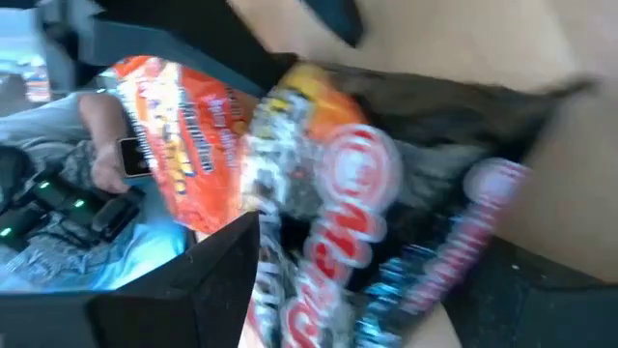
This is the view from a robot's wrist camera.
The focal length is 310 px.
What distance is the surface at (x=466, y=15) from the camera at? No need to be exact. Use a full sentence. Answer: The z-distance from the camera to the surface at (x=466, y=15) is 9cm.
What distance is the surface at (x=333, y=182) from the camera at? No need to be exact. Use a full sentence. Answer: The z-distance from the camera to the surface at (x=333, y=182) is 8cm.
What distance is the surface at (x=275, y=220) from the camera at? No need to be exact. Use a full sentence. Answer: The z-distance from the camera to the surface at (x=275, y=220) is 10cm.
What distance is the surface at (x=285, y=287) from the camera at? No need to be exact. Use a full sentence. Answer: The z-distance from the camera to the surface at (x=285, y=287) is 10cm.
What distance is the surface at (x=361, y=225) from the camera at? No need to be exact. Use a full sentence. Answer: The z-distance from the camera to the surface at (x=361, y=225) is 8cm.
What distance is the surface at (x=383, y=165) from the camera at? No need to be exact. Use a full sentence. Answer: The z-distance from the camera to the surface at (x=383, y=165) is 7cm.
